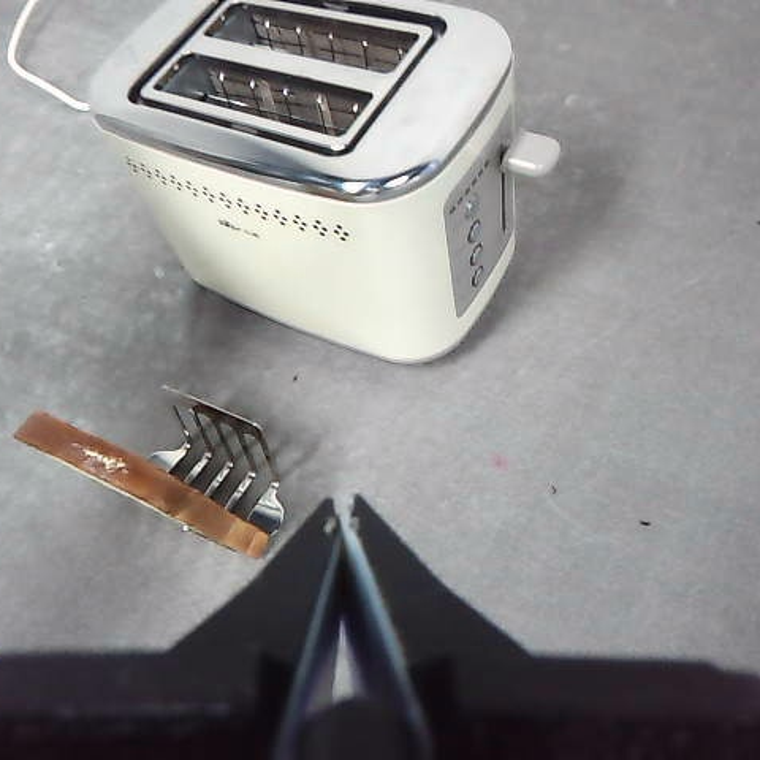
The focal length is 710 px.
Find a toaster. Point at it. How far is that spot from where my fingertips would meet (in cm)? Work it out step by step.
Where the fingertips would meet: at (349, 548), depth ≈ 12.3 cm
Toaster: at (322, 154), depth ≈ 36.5 cm
Ahead = object depth - fingertip depth = 36.5 - 12.3 = 24.2 cm
Right of the fingertips ≈ -1.2 cm
Down from the fingertips ≈ -14.4 cm
Distance = √(ahead² + right² + down²) = √(24.2² + (-1.2)² + (-14.4)²) = 28.2 cm
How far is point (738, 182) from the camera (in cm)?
52.6
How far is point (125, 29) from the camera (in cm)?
79.7
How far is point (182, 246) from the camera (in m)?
0.51
